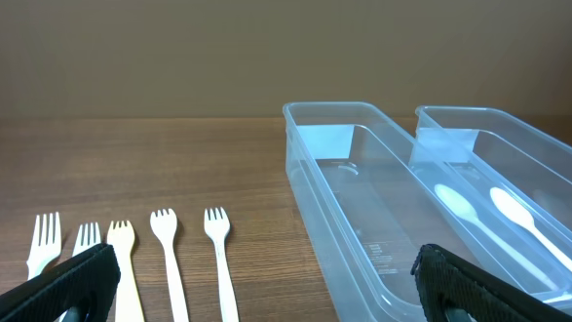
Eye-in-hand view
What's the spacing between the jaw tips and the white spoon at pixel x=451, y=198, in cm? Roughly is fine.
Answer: 30
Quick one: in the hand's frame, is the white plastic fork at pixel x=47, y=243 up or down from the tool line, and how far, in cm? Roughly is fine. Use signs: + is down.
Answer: 16
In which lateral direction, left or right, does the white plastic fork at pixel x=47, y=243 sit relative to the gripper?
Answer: left
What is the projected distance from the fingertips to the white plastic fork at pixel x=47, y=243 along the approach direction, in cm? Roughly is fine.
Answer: 18
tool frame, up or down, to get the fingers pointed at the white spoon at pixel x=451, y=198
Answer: down
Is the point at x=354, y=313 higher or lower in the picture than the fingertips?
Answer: lower
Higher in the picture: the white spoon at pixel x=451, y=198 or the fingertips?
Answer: the white spoon at pixel x=451, y=198
